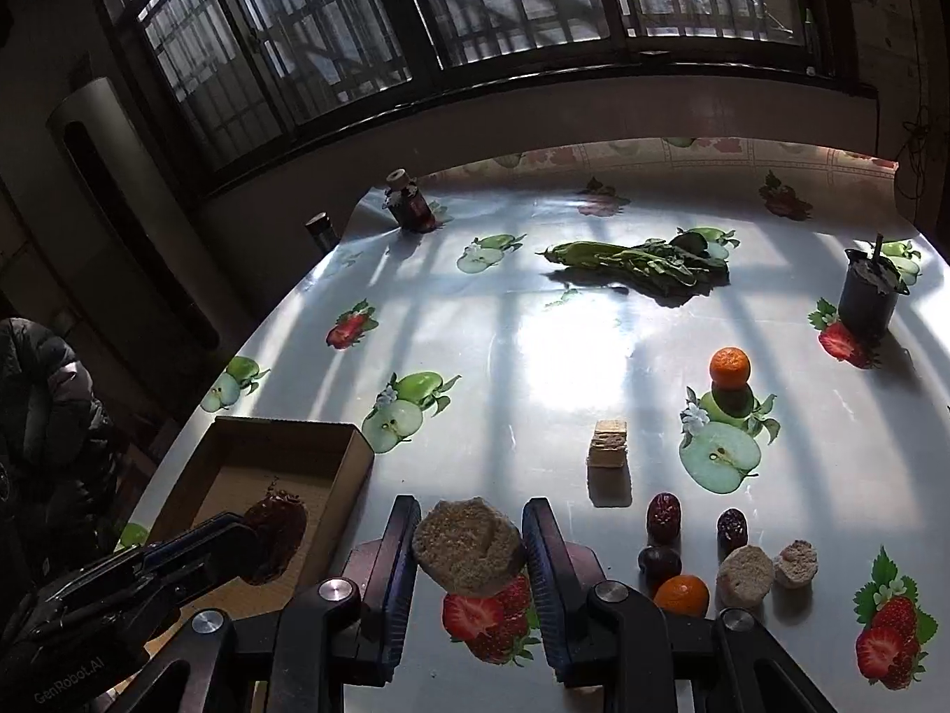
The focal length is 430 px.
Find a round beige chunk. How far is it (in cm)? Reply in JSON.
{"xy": [467, 546], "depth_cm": 10.2}
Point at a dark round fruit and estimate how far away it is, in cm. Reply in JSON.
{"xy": [662, 520], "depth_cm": 22.2}
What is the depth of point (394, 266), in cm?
56.9
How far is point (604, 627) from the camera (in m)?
0.072
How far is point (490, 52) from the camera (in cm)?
100.8
